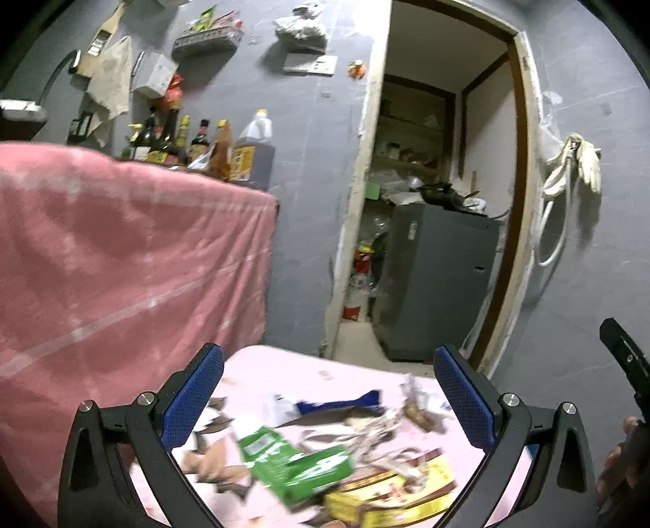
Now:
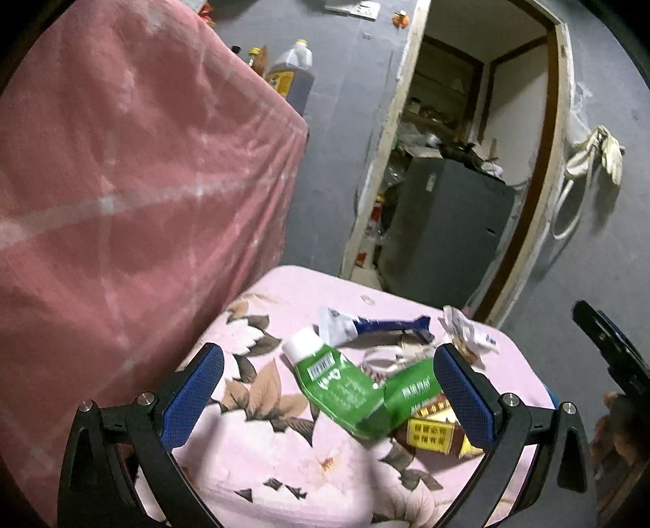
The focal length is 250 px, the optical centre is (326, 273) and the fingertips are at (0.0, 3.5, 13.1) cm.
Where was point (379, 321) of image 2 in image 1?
[320, 403]
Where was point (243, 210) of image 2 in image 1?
[205, 301]
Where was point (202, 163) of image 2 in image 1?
[151, 279]
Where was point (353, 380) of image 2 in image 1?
[287, 456]
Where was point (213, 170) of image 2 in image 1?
[163, 280]
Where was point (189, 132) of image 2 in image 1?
[132, 260]
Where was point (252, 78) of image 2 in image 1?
[186, 187]
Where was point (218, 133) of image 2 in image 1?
[162, 247]
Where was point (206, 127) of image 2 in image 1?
[148, 249]
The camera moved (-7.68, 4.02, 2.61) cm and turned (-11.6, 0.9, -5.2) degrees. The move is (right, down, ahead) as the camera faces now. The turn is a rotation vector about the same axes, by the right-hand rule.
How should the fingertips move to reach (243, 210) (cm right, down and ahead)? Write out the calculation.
Match in image 1: (205, 301)
Lens distortion: too large to triangulate
Depth ~ 30.8 cm
Right of the camera ~ -10.8 cm
Down from the camera ~ -8.4 cm
Offset = (right, down, depth) - fingertips = (-10.8, -8.4, 30.8) - (0.0, 3.5, 13.1) = (-10.8, -11.9, 17.7) cm
Is that point where the fingertips would close? no
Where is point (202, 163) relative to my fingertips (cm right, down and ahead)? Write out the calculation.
Match in image 1: (151, 279)
Lens distortion: too large to triangulate
Depth ~ 17.7 cm
Right of the camera ~ -10.4 cm
Down from the camera ~ -9.3 cm
Offset = (right, down, depth) - fingertips = (-10.4, -9.3, 17.7) - (0.0, 3.5, 13.1) = (-10.4, -12.8, 4.6) cm
Is that point where the fingertips would close? no
